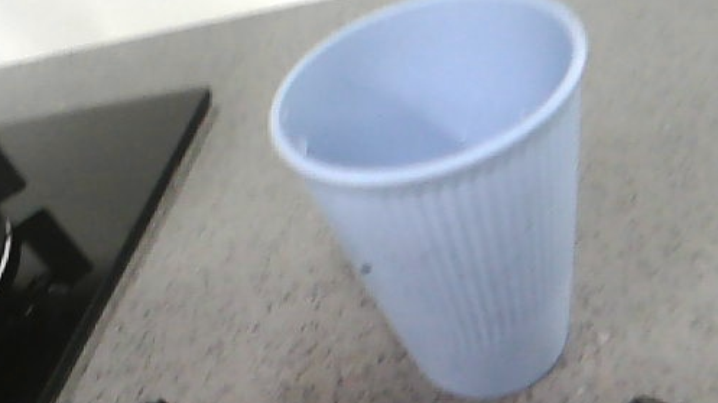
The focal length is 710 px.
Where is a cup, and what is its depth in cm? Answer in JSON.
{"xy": [441, 188], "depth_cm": 16.0}
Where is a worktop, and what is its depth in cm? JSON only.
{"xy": [715, 145], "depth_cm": 29.5}
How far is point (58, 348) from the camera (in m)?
0.303
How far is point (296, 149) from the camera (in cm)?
18.7
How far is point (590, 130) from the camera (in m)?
0.323
